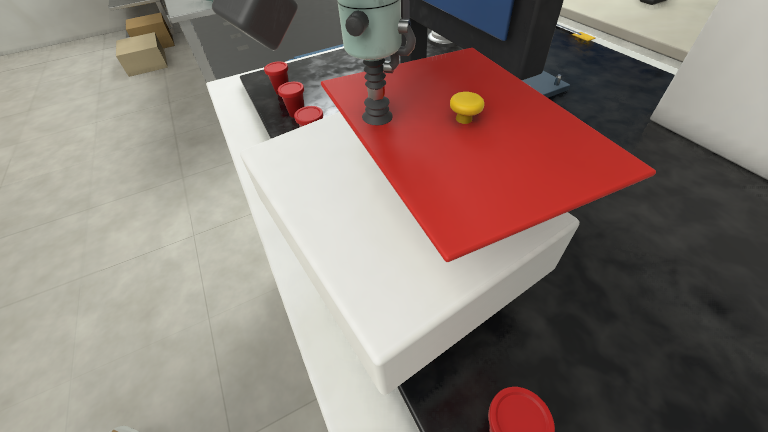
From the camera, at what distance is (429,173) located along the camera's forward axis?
9.33 inches

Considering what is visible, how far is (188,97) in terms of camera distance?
269.1 cm

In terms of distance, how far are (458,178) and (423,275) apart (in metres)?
0.117

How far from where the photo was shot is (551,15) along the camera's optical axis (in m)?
0.375

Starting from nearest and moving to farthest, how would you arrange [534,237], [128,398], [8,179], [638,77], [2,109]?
1. [534,237]
2. [638,77]
3. [128,398]
4. [8,179]
5. [2,109]

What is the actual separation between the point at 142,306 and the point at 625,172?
1.779m

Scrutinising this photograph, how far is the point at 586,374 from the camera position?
398mm

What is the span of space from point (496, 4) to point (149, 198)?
2115 mm

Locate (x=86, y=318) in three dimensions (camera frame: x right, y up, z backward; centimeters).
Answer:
(-125.1, -43.1, -146.2)

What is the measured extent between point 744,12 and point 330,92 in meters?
0.669

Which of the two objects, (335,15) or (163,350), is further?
(335,15)

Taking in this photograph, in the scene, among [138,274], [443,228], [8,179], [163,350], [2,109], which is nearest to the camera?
[443,228]

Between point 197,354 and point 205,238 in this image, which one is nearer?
point 197,354

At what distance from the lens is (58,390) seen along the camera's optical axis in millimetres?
1272

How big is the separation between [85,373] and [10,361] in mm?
337

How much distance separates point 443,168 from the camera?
24.0 centimetres

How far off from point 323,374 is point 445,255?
1.059ft

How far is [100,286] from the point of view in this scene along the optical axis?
156.6 cm

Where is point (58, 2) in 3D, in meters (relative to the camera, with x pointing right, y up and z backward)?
(-3.196, 2.096, -3.415)

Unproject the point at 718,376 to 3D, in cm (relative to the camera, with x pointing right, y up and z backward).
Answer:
(37.4, -18.0, -38.9)

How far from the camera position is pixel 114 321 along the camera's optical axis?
1.446m

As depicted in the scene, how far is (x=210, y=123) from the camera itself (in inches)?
95.45
